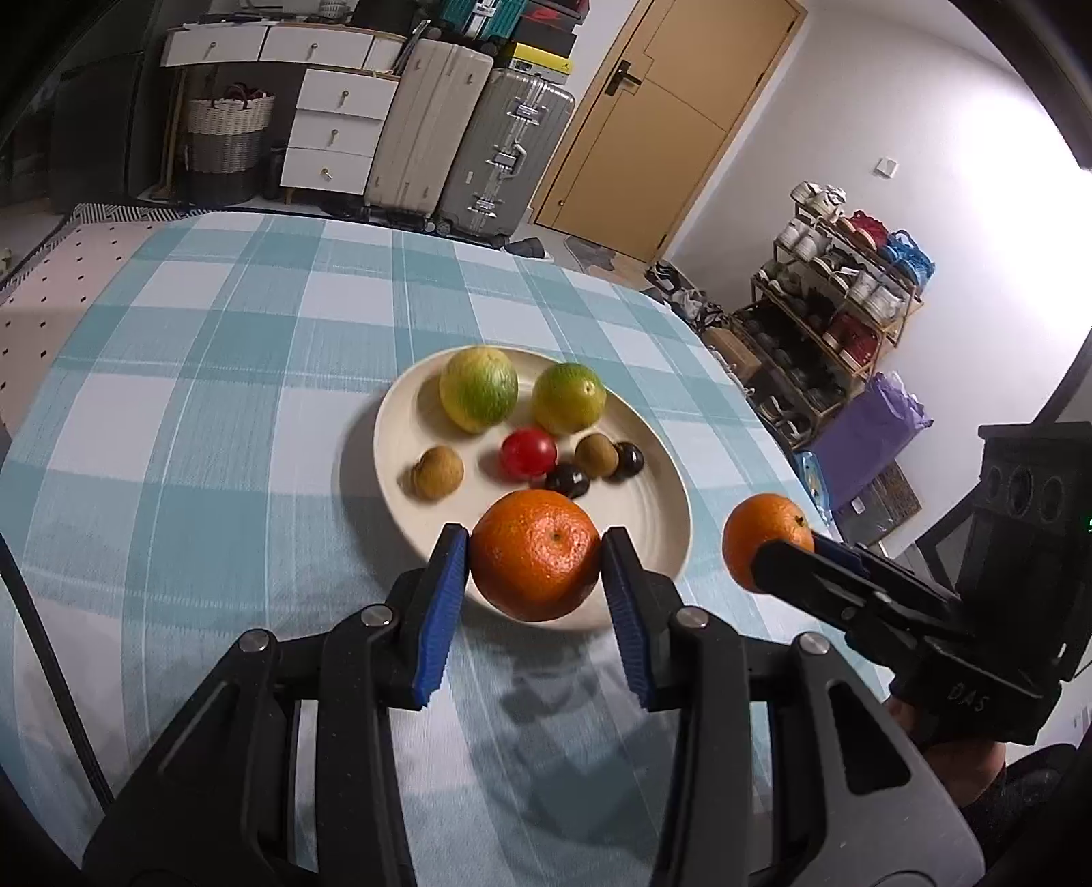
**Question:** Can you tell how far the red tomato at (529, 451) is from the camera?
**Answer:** 0.267 meters

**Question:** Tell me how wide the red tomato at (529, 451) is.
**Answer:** 0.037 meters

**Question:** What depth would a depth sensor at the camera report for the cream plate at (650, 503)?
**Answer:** 0.315 meters

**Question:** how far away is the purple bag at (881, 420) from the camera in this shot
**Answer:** 1.238 meters

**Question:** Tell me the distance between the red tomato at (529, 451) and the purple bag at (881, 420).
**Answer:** 1.673 meters

